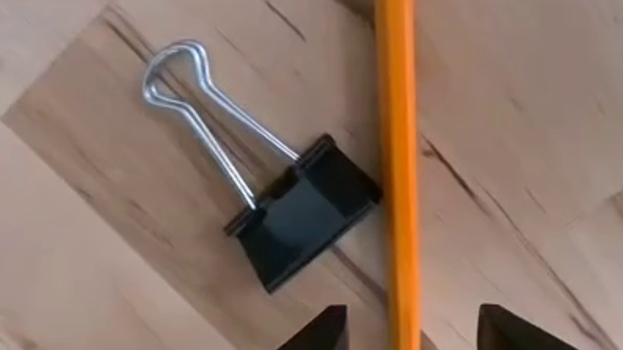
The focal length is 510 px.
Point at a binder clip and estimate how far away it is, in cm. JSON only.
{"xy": [322, 196], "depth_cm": 11.4}
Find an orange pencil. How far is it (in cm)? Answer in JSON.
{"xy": [405, 204], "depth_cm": 11.5}
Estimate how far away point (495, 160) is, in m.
0.114
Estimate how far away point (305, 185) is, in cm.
11.4
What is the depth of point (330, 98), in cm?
11.0
